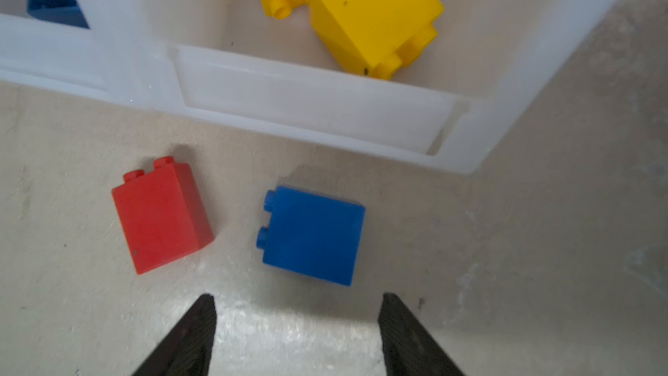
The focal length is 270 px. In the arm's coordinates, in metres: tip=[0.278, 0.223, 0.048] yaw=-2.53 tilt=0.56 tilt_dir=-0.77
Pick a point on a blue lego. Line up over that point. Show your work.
Blue lego: pixel (309, 239)
Going straight down, the gripper lands at: (303, 278)
Gap right in the image: about 0.003 m
Gap up in the image: about 0.020 m
Image right, in the arm's axes = (cos(yaw), sin(yaw)) = (cos(-2.53), sin(-2.53)) = (-0.819, -0.574)
Image up, in the arm's axes = (-sin(yaw), cos(yaw)) = (0.574, -0.819)
Move = gap right * image right + gap up * image up = 0.003 * (-0.819, -0.574) + 0.020 * (0.574, -0.819) = (0.009, -0.018) m
Target = tip + move = (0.278, 0.223) + (0.009, -0.018) = (0.287, 0.205) m
Length of the move = sqrt(0.009^2 + (-0.018)^2) = 0.02012 m
Already lined up (within 0.02 m)? 0.02012 >= 0.02, so no
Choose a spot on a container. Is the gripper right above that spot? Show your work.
Container: pixel (183, 48)
Going straight down, the gripper lands at: (303, 278)
Gap right in the image: about -0.035 m
Gap up in the image: about 0.084 m
Image right, in the arm's axes = (cos(yaw), sin(yaw)) = (cos(-2.53), sin(-2.53)) = (-0.819, -0.574)
Image up, in the arm's axes = (-sin(yaw), cos(yaw)) = (0.574, -0.819)
Move = gap right * image right + gap up * image up = -0.035 * (-0.819, -0.574) + 0.084 * (0.574, -0.819) = (0.077, -0.049) m
Target = tip + move = (0.278, 0.223) + (0.077, -0.049) = (0.355, 0.174) m
Length of the move = sqrt(0.077^2 + (-0.049)^2) = 0.091 m
Lined up (within 0.02 m)? 0.091 >= 0.02, so no
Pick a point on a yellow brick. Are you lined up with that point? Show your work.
Yellow brick: pixel (376, 7)
Going straight down, the gripper lands at: (303, 278)
Gap right in the image: about 0.028 m
Gap up in the image: about 0.100 m
Image right, in the arm's axes = (cos(yaw), sin(yaw)) = (cos(-2.53), sin(-2.53)) = (-0.819, -0.574)
Image up, in the arm's axes = (-sin(yaw), cos(yaw)) = (0.574, -0.819)
Move = gap right * image right + gap up * image up = 0.028 * (-0.819, -0.574) + 0.100 * (0.574, -0.819) = (0.034, -0.098) m
Target = tip + move = (0.278, 0.223) + (0.034, -0.098) = (0.312, 0.125) m
Length of the move = sqrt(0.034^2 + (-0.098)^2) = 0.104 m
Lined up (within 0.02 m)? 0.104 >= 0.02, so no
